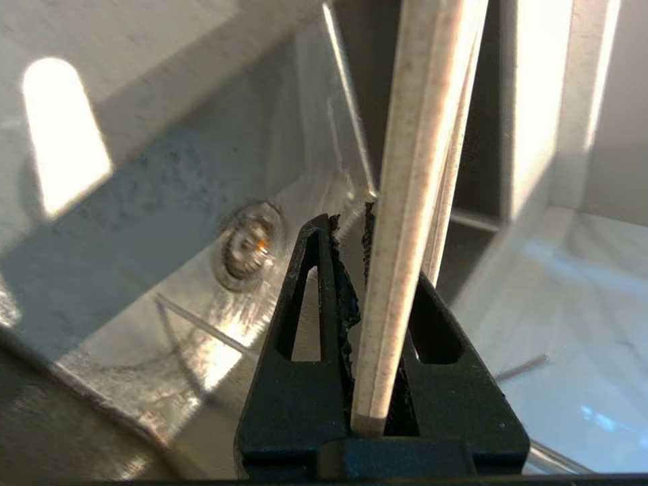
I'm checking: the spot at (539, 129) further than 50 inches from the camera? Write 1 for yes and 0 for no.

0

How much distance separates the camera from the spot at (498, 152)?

52.7 centimetres.

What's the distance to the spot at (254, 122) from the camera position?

47.3 centimetres.

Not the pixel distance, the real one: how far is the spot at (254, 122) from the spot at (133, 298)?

22.4 centimetres.

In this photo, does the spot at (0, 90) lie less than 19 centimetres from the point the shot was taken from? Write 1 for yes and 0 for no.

1

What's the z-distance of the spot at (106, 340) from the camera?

41.3 centimetres.

